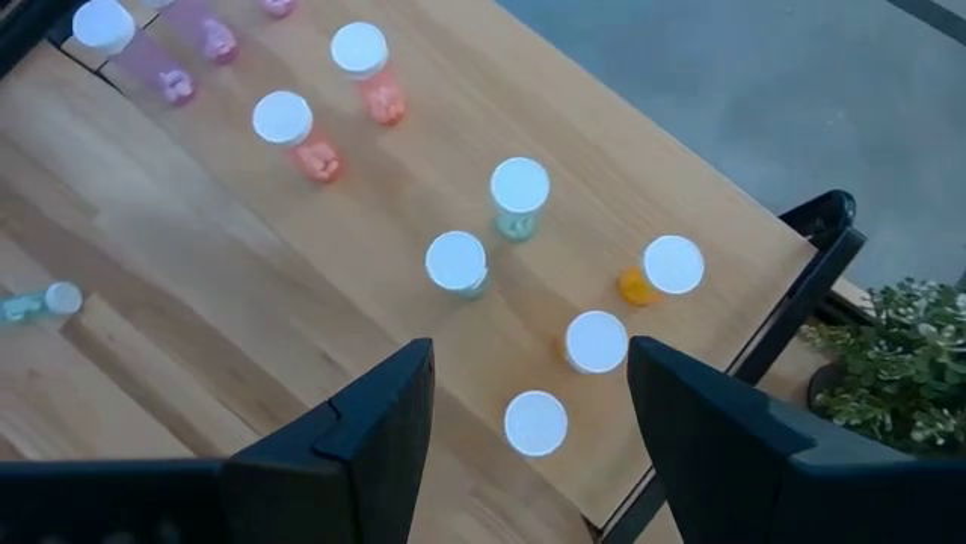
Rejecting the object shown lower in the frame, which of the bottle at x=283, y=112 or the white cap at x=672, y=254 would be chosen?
the bottle

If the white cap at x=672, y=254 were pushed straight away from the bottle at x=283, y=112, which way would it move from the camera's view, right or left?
right

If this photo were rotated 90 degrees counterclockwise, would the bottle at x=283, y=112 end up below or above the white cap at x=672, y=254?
below

